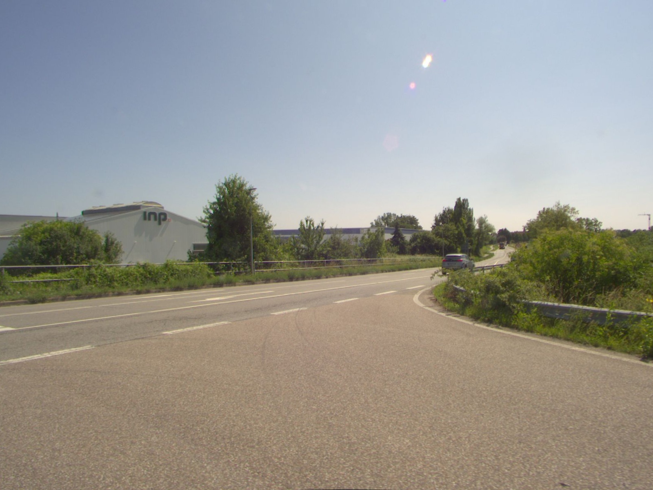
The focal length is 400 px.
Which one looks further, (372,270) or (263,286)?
(372,270)

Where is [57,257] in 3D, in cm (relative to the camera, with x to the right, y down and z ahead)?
(-1840, 80, 2837)

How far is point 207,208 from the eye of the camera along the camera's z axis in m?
27.4

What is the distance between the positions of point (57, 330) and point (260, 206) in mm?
21640

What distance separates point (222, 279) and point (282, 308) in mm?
11458

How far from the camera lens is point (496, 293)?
30.4ft

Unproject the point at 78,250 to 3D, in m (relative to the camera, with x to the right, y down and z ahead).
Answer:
(-17.56, 0.40, 29.40)

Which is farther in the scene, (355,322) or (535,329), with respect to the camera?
(355,322)

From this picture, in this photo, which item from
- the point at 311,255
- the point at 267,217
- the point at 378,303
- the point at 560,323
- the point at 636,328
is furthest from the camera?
the point at 311,255

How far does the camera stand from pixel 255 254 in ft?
97.1

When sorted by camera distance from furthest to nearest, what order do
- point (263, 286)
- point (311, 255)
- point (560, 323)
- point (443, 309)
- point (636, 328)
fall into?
1. point (311, 255)
2. point (263, 286)
3. point (443, 309)
4. point (560, 323)
5. point (636, 328)

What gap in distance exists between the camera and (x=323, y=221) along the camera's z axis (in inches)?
1456

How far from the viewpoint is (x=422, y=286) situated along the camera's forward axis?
758 inches

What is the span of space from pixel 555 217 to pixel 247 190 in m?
45.2

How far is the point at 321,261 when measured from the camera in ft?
123

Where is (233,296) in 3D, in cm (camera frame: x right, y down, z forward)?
(-361, 192, 1579)

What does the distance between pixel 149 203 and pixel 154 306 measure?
49414 millimetres

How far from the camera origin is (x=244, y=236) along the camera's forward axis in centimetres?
2988

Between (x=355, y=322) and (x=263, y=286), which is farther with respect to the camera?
(x=263, y=286)

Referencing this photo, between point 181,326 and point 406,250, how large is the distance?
66952mm

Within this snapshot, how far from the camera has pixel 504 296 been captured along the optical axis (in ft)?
27.5

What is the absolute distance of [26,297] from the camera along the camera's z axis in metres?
15.0

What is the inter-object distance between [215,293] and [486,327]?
1231cm
